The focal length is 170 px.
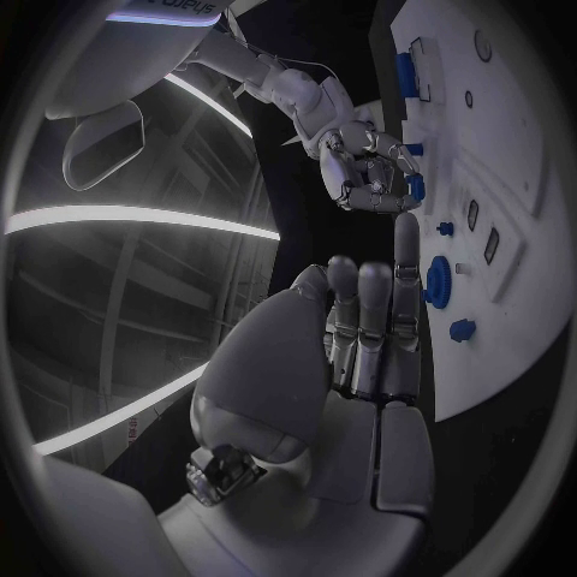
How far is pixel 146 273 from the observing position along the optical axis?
5.069 ft

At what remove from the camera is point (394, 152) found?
14.5cm

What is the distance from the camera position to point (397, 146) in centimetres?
14.1
